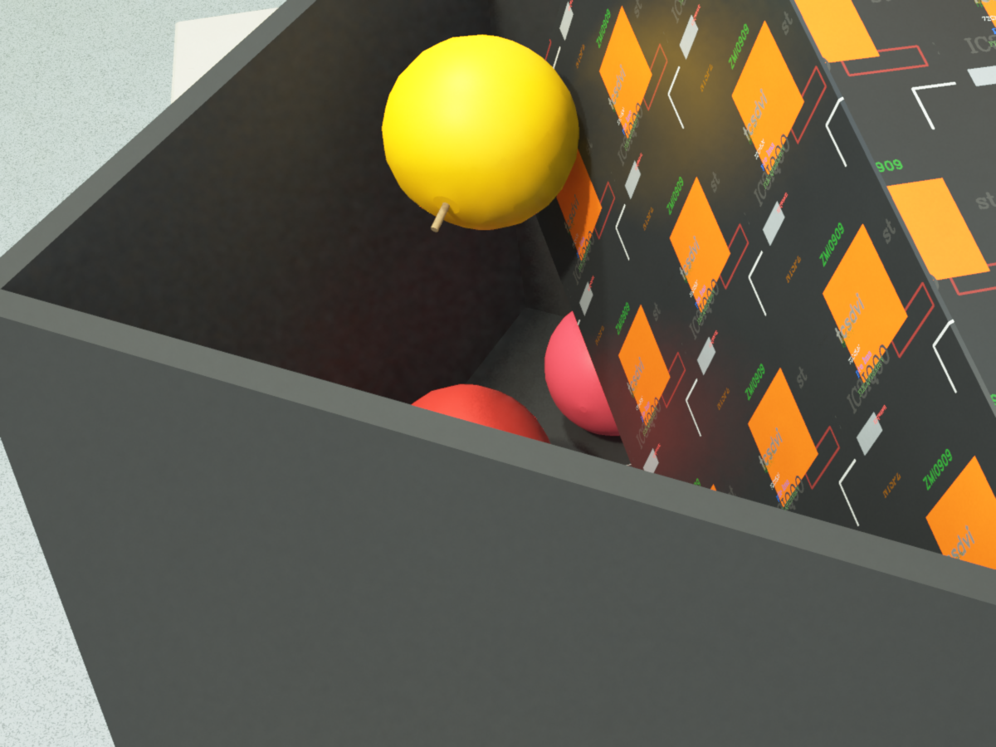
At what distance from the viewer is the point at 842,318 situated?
49.3cm

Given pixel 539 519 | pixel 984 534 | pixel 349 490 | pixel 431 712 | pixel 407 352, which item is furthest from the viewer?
pixel 407 352

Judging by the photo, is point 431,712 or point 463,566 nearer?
point 463,566

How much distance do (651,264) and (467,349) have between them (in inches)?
8.83

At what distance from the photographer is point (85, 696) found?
1.817m

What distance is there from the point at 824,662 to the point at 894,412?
0.066 metres

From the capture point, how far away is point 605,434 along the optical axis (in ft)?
2.545

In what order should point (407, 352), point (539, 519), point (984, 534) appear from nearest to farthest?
point (984, 534) < point (539, 519) < point (407, 352)

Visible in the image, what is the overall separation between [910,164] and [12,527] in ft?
5.479

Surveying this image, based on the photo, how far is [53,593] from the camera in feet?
6.320

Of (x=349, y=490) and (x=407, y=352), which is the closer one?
(x=349, y=490)

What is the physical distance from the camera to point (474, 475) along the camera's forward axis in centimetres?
47.5

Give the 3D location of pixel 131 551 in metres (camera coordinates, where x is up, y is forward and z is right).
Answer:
(-0.054, 0.579, -0.111)

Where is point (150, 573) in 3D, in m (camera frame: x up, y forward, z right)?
(-0.061, 0.582, -0.106)

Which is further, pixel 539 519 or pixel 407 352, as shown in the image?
pixel 407 352

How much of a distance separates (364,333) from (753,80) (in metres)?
0.257

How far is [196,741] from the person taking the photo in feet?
2.089

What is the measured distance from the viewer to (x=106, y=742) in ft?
5.812

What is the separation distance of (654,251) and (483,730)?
0.160m

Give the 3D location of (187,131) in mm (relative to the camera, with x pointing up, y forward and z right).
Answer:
(77, 604, -98)

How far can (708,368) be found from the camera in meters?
0.577

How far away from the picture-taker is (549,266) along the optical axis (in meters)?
0.838

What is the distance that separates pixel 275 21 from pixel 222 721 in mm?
233
